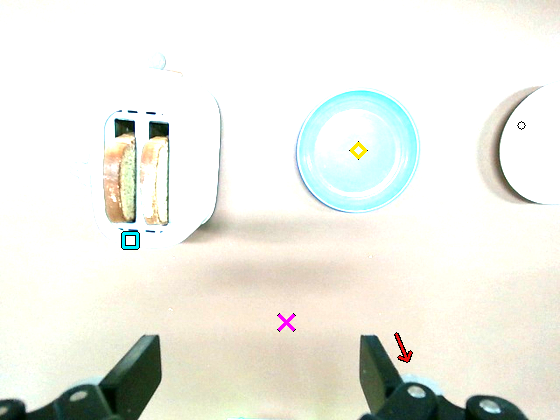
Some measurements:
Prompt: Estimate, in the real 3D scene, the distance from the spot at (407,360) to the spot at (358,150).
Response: 0.418 metres

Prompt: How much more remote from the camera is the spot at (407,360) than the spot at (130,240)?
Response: 0.221 metres

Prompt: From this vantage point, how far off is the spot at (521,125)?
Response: 0.557 metres

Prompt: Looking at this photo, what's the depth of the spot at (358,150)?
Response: 0.562 metres

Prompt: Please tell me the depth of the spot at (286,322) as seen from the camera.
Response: 0.633 metres

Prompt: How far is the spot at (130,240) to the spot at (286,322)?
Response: 0.331 metres

